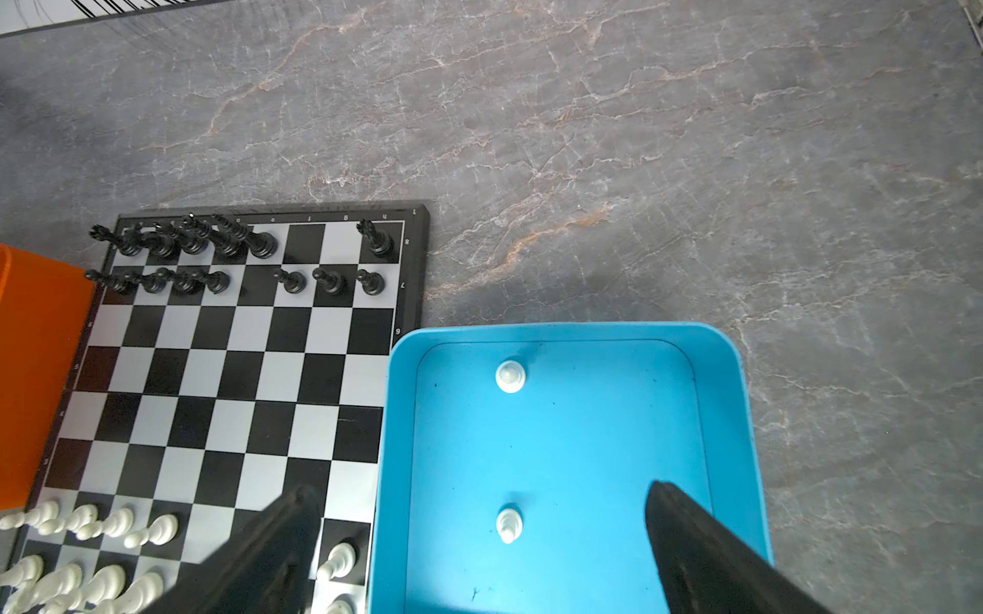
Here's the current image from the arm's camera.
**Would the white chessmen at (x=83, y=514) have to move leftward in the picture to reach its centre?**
No

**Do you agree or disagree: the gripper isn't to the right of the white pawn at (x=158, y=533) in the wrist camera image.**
Disagree

